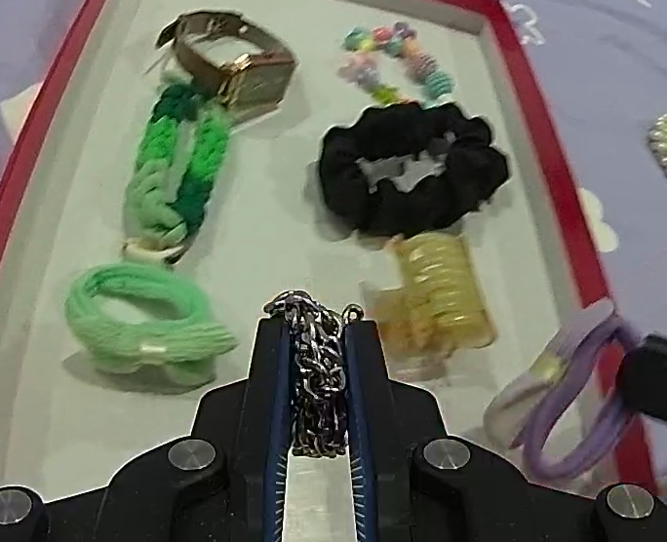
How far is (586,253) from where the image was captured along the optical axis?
0.736 feet

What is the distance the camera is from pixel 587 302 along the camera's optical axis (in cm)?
21.7

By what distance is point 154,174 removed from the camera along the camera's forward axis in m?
0.20

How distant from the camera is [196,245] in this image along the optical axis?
206mm

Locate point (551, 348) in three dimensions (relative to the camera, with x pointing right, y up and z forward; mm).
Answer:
(56, -21, 148)

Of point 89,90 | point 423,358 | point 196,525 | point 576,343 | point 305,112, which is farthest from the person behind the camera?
point 305,112

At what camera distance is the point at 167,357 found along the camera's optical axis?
16.7 centimetres

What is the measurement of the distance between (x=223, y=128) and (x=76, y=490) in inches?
5.68

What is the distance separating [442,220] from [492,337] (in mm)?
59

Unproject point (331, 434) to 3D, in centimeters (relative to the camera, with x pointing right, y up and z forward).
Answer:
(0.0, -3.4, 12.1)

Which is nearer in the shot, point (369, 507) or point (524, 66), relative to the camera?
point (369, 507)

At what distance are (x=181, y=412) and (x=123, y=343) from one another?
0.03 metres

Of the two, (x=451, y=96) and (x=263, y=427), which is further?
(x=451, y=96)

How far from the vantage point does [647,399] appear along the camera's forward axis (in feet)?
0.46

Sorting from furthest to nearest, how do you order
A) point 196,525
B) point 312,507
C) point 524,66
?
1. point 524,66
2. point 312,507
3. point 196,525

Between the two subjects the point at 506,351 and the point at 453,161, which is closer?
the point at 506,351

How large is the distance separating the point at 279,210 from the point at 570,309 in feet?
0.39

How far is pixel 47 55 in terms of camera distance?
0.739ft

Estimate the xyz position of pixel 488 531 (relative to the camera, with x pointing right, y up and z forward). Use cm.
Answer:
(1.9, -3.3, 6.8)

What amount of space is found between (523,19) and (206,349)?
1.000 feet

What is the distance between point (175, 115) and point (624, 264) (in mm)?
212

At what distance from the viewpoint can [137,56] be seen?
243 millimetres

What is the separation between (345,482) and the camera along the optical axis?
178 mm
